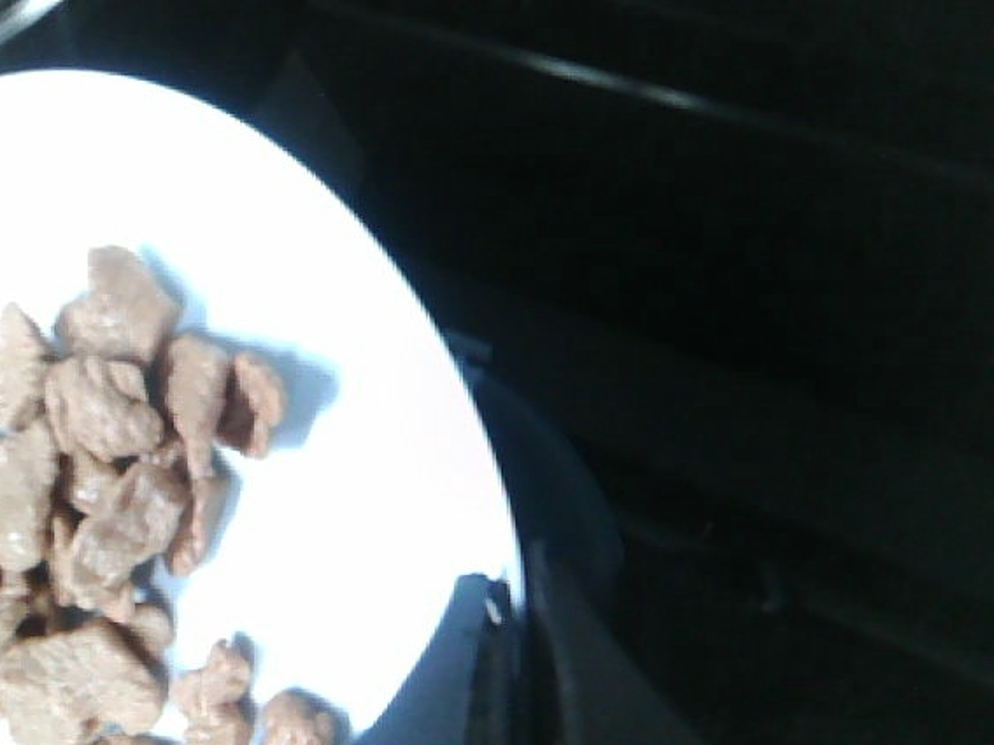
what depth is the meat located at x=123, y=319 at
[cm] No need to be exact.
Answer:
It's 15 centimeters away.
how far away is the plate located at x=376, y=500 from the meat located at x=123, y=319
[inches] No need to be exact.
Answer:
Roughly 2 inches.
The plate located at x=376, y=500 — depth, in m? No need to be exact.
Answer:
About 0.14 meters.
